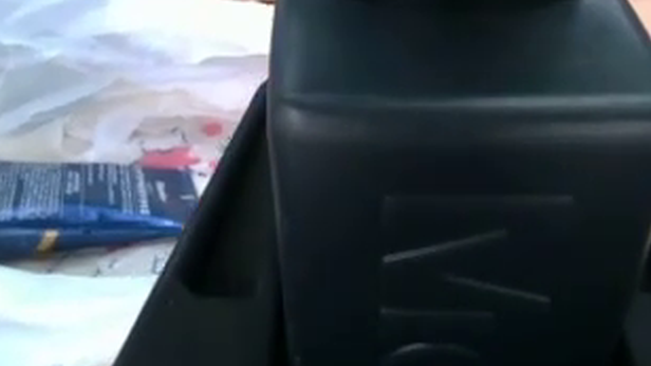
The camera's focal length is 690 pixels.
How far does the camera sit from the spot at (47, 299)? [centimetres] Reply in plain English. Estimated at 30.8 cm.
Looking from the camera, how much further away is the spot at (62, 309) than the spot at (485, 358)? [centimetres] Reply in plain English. My estimate is 22.3 cm.
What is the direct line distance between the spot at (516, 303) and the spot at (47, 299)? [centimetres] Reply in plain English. approx 27.7 cm
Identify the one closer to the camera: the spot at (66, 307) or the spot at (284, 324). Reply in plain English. The spot at (284, 324) is nearer the lens.
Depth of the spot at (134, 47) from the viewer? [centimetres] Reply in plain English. Somewhere near 50.4 cm.
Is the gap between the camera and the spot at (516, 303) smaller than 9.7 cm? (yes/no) Yes.
